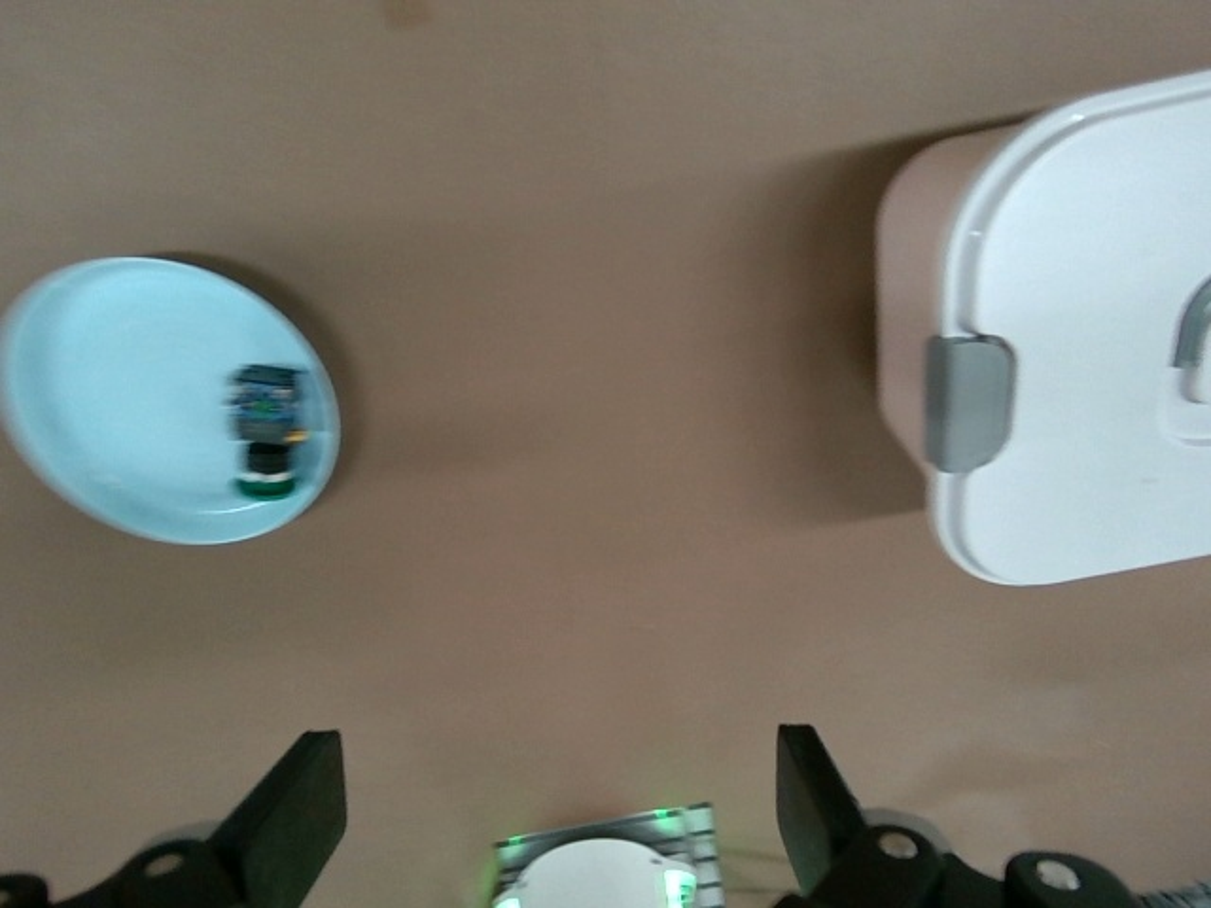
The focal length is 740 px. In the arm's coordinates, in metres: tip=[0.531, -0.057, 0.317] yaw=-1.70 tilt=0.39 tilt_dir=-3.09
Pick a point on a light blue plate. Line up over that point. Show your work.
Light blue plate: at (123, 349)
Going straight down, the gripper lands at: (552, 324)
Offset right in the picture ≈ -0.257 m
Offset up in the picture ≈ -0.002 m
Picture right, in the arm's axes = (cos(yaw), sin(yaw)) = (cos(-1.70), sin(-1.70)) = (-0.129, -0.992)
Picture up, in the arm's axes = (-sin(yaw), cos(yaw)) = (0.992, -0.129)
Move = offset right × picture right + offset up × picture up = -0.257 × (-0.129, -0.992) + (-0.002) × (0.992, -0.129) = (0.031, 0.255) m
Goal = tip + move = (0.531, -0.057) + (0.031, 0.255) = (0.562, 0.198) m
Distance to move = √(0.031² + 0.255²) = 0.257 m
Lined up before moving (within 0.02 m)? 0.257 ≥ 0.02, so no
